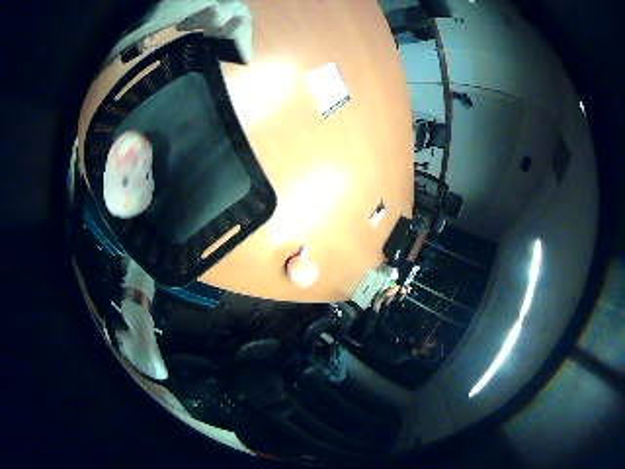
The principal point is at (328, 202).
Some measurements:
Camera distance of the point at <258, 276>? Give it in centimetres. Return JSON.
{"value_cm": 44.7}

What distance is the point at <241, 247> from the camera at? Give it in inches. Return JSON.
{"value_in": 14.8}

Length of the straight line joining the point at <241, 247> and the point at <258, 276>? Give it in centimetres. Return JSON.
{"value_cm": 15.0}

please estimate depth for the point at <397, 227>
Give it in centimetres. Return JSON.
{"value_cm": 133.0}

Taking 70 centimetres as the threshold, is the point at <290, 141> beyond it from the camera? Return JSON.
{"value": false}

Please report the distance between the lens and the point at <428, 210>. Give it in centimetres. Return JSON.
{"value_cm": 164.8}

